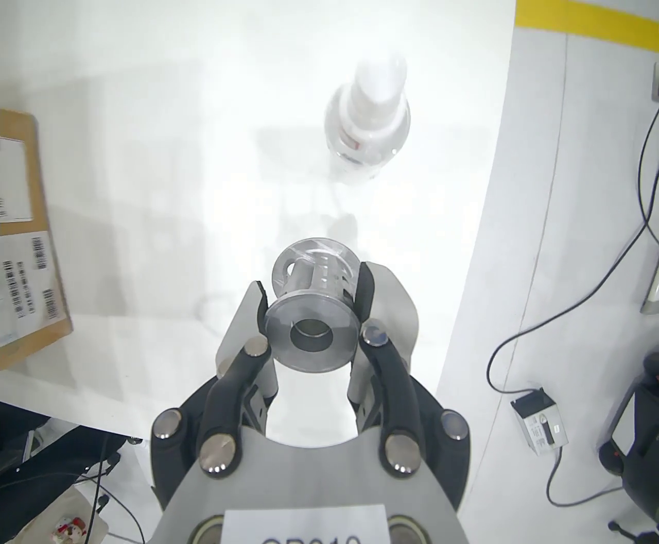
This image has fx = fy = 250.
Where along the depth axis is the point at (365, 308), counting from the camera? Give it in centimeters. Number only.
9.5
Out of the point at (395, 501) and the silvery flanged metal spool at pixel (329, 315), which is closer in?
point at (395, 501)
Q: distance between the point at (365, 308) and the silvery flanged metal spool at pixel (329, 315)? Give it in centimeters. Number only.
1.4
